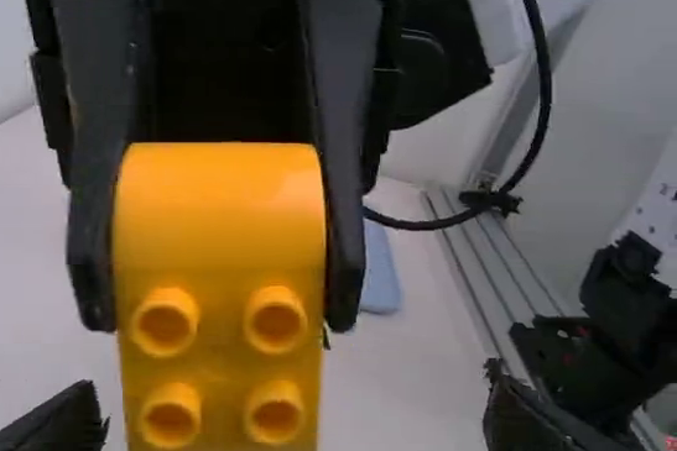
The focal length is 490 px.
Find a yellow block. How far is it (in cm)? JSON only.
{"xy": [219, 224], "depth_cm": 7.2}
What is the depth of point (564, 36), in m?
0.825
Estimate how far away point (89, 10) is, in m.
0.100
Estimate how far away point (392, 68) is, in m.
0.143
